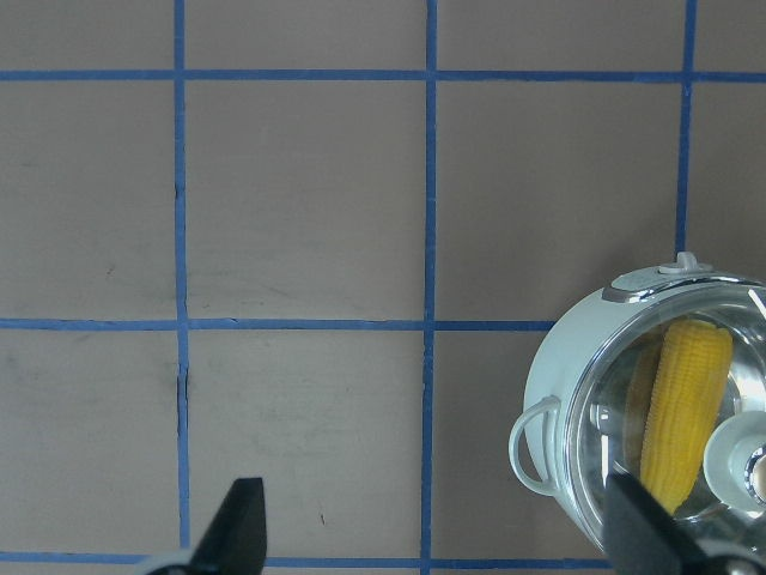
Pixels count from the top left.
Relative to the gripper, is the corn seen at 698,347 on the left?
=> no
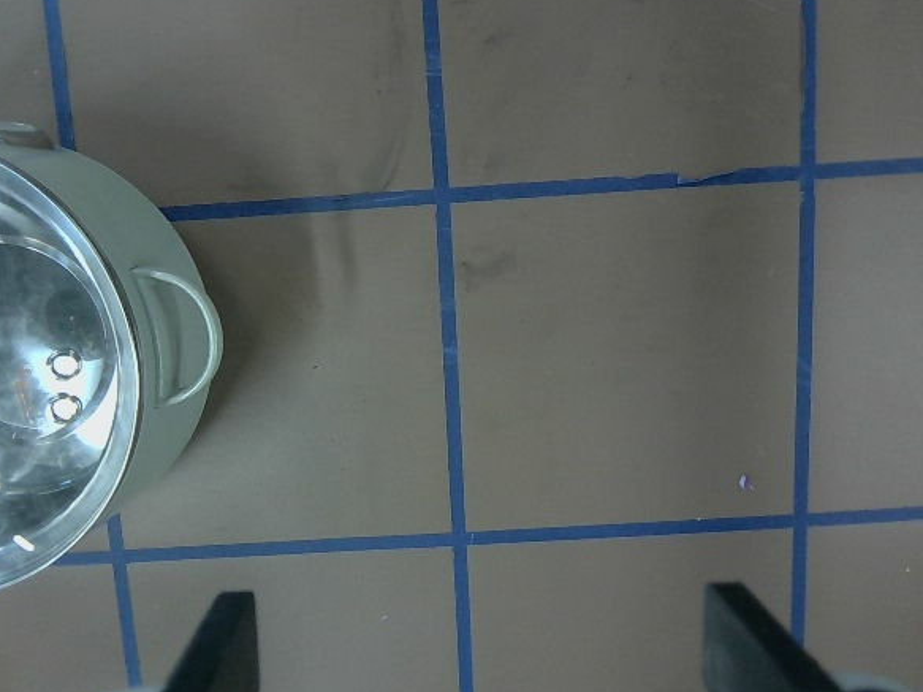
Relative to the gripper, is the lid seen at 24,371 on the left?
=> yes
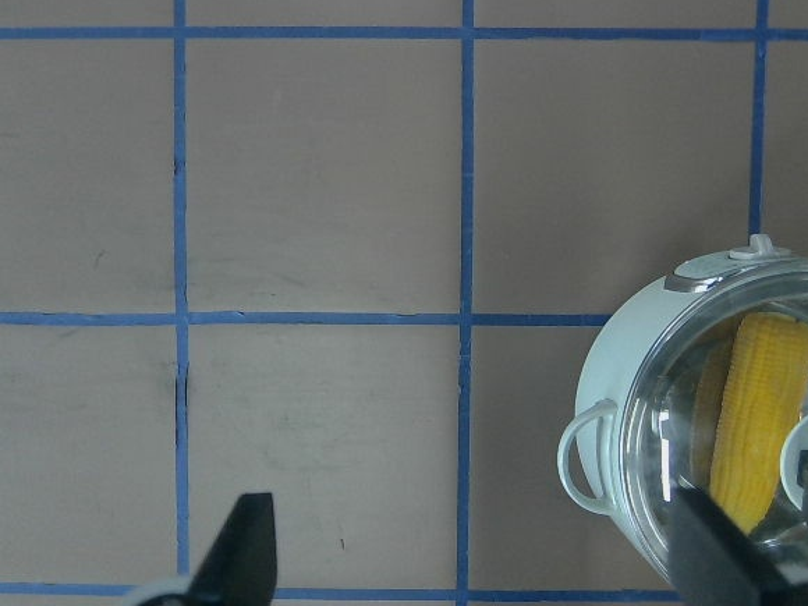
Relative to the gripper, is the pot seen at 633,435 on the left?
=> no
